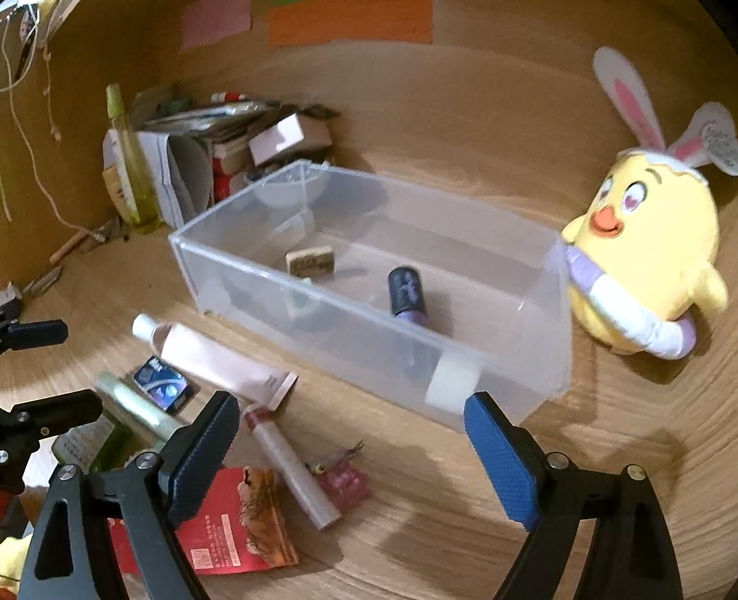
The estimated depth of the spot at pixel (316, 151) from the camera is 0.353 meters.
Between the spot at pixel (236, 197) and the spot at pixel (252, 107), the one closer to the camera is the spot at pixel (236, 197).
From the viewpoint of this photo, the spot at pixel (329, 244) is 0.315 meters away.
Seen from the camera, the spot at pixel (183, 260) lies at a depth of 0.198 meters.
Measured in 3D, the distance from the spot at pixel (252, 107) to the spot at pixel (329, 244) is 0.185 meters.
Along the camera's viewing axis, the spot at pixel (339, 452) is 0.164 meters out.
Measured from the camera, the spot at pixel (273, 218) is 0.282 meters away.
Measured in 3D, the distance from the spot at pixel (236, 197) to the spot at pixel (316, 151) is 0.165 meters.
